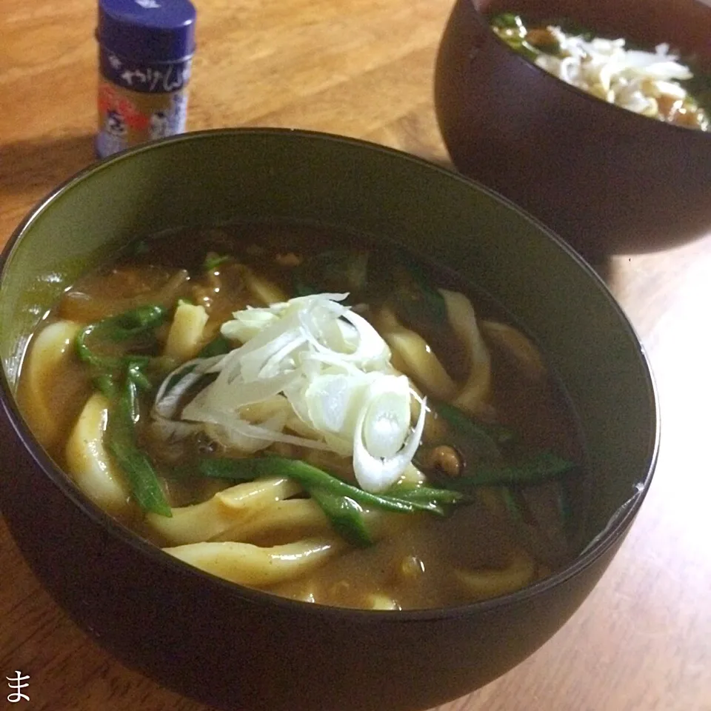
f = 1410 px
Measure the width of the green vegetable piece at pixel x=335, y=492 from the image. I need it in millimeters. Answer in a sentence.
The width across the green vegetable piece at pixel x=335, y=492 works out to 9 mm.
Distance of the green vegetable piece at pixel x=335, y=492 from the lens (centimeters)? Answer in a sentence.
The depth of the green vegetable piece at pixel x=335, y=492 is 31.0 cm.
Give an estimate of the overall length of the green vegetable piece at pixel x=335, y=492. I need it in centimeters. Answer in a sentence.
At its longest, the green vegetable piece at pixel x=335, y=492 measures roughly 6.0 cm.
